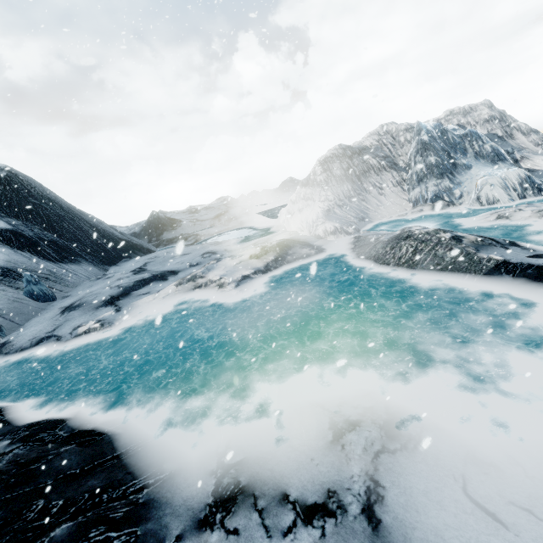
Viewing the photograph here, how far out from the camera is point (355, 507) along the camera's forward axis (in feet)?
10.8

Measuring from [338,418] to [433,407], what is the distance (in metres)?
1.60

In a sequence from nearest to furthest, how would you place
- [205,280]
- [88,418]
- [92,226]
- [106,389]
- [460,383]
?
[460,383] < [88,418] < [106,389] < [205,280] < [92,226]

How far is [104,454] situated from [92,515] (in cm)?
143

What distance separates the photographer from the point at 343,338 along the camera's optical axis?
23.1ft

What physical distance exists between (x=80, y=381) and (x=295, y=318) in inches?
274

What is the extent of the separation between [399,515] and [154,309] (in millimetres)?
11247

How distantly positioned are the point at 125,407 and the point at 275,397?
12.4 ft

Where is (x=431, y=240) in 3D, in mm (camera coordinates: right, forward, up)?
(5642, 9578, 1093)

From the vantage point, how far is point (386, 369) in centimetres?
565

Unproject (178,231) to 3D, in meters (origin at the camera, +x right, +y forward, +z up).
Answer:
(-13.20, 38.56, 5.72)

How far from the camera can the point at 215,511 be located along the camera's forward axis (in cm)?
364

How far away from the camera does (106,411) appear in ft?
21.5

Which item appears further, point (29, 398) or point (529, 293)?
point (29, 398)

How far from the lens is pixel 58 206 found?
23.8 meters

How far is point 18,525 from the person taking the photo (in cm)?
360

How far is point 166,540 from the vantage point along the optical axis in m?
3.41

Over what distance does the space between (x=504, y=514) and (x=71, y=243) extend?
27.2 m

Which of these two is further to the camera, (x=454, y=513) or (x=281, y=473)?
(x=281, y=473)

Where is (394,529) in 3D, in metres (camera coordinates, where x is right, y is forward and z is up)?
(1.38, 3.04, -2.89)

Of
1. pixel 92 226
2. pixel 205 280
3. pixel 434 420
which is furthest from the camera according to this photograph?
pixel 92 226

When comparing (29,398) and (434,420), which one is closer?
(434,420)

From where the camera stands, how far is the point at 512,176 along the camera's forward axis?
14.0 metres
